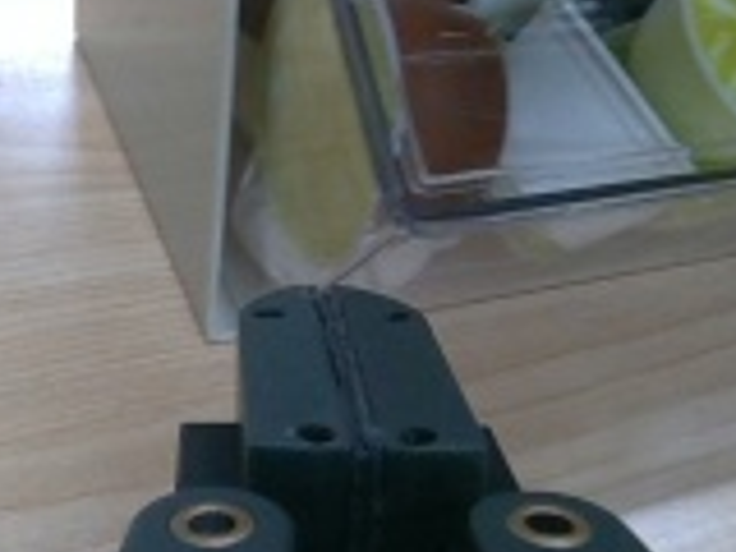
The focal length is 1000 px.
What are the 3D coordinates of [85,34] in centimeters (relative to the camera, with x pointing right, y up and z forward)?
(-8.2, 6.9, 29.0)

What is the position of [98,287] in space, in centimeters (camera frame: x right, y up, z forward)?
(-6.5, -0.3, 23.5)

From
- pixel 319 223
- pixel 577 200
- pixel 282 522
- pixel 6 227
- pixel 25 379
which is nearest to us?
pixel 282 522

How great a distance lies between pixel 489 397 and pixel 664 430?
44mm

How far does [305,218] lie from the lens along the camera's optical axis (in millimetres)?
195

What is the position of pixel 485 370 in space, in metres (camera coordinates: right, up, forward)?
(0.028, -0.023, 0.247)

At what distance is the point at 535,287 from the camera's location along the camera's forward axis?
0.266 metres

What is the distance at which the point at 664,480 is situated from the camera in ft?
0.779

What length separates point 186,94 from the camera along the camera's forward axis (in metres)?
0.219

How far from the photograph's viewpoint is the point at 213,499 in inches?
3.10

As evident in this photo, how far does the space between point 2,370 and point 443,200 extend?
0.110 m

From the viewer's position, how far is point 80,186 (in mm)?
258

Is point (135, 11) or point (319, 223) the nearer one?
point (319, 223)

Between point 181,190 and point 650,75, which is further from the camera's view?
point 181,190

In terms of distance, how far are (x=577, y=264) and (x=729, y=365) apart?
50mm

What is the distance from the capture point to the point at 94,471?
200 mm

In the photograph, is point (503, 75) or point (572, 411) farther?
point (572, 411)

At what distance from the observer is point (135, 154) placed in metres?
0.260

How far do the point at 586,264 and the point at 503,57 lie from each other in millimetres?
94

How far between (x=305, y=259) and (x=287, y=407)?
0.362ft

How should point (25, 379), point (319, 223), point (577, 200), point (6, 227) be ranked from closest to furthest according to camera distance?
point (577, 200) → point (319, 223) → point (25, 379) → point (6, 227)

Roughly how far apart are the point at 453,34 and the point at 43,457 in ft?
0.376

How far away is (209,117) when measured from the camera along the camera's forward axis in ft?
0.681
